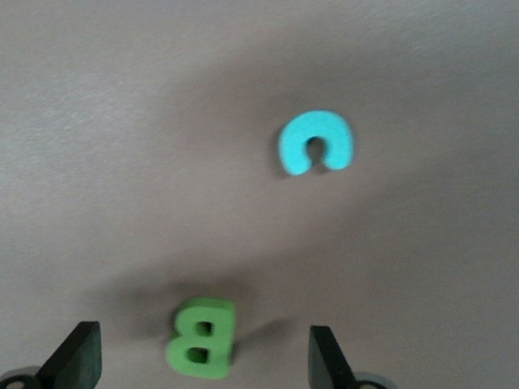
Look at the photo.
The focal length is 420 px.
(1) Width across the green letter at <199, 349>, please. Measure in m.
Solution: Approximately 0.024 meters.
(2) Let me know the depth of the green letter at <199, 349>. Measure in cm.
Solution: Its depth is about 17.5 centimeters.
